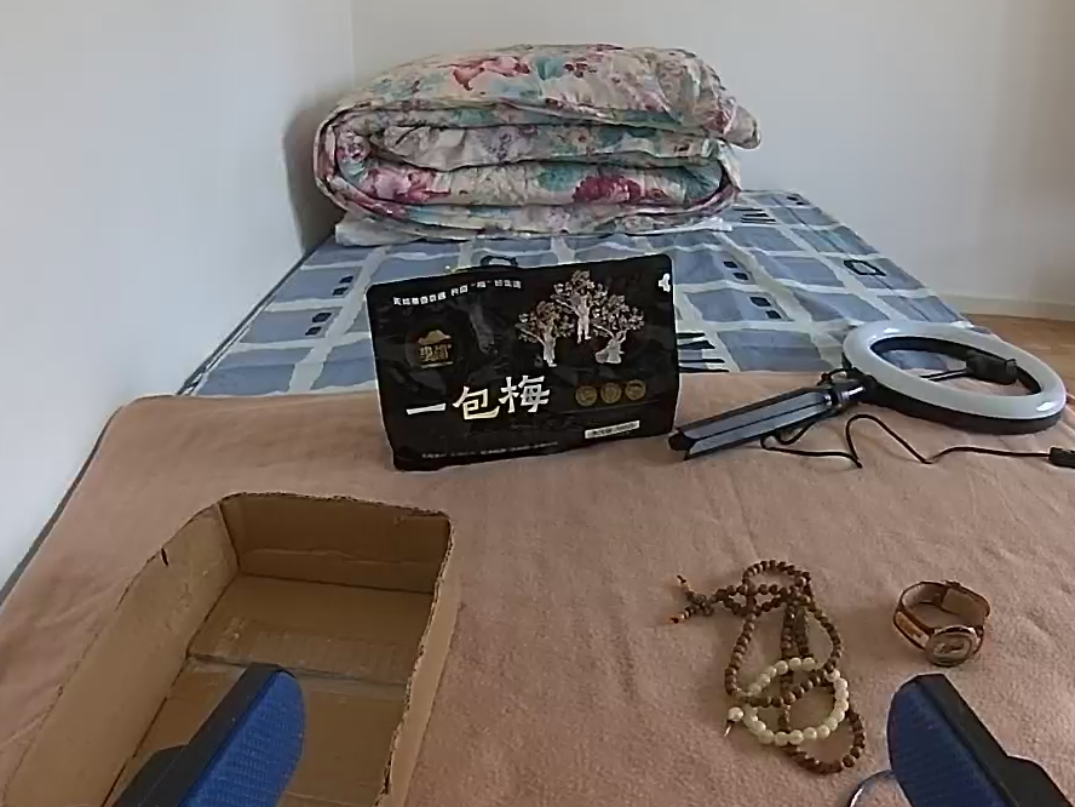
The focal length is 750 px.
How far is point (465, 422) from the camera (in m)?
0.571
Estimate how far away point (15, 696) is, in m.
0.348
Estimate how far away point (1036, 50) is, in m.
1.473
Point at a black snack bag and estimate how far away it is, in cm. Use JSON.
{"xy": [527, 364], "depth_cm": 57.0}
